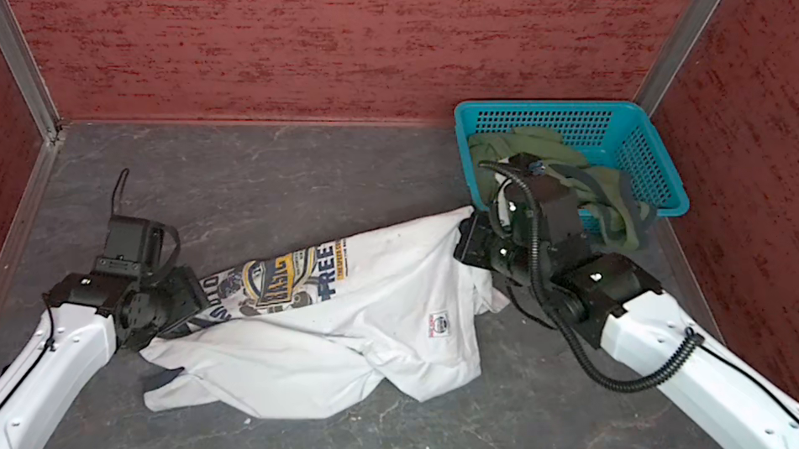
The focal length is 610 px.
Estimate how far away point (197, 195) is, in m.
1.127
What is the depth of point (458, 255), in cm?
72.9
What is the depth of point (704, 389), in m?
0.478
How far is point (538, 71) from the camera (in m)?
1.172
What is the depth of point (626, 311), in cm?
53.9
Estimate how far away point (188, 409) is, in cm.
86.8
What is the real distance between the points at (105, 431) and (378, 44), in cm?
77.8
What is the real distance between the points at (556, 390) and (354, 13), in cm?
68.8
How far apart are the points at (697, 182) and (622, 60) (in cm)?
26.4
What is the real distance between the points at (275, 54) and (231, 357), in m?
0.555
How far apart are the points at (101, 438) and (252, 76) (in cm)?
67.7
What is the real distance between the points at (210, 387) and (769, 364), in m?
0.825
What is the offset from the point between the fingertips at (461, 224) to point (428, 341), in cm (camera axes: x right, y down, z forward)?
-4.2, 16.4, 1.4
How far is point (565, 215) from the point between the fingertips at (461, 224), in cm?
23.4
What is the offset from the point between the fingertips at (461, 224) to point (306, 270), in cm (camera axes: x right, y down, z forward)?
-21.3, 7.6, 9.3
